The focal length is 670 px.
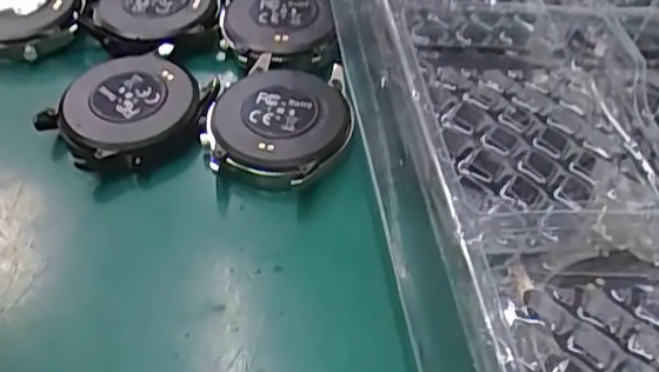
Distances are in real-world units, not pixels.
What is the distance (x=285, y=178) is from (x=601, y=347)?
0.332ft

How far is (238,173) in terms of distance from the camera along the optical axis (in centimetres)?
20.6

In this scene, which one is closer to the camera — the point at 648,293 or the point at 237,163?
the point at 648,293

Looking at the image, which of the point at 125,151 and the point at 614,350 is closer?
the point at 614,350

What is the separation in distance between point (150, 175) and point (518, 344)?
129mm

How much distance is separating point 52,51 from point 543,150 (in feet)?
0.572

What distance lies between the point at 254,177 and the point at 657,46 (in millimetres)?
124

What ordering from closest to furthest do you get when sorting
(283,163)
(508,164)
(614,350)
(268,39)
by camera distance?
1. (614,350)
2. (508,164)
3. (283,163)
4. (268,39)

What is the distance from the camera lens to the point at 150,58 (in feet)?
0.765

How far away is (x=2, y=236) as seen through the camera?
0.894 feet

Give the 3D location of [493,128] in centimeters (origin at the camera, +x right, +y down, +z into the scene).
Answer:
(3.9, -1.4, 16.1)

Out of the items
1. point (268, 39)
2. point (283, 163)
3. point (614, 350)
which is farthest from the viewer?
point (268, 39)

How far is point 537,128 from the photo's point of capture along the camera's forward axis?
6.47 inches

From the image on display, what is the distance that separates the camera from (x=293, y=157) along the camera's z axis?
0.658ft

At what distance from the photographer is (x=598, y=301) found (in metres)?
0.134

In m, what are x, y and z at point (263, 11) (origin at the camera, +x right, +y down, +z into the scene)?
(-0.024, -0.064, 0.248)

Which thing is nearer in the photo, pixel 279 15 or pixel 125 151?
pixel 125 151

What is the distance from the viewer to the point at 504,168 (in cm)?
15.3

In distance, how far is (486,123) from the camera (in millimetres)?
162

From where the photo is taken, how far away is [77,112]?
21.1cm

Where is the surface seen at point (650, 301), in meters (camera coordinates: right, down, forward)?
(0.065, 0.023, 0.137)

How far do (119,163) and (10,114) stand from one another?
73 millimetres

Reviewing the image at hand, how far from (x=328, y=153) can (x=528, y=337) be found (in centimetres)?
9.5
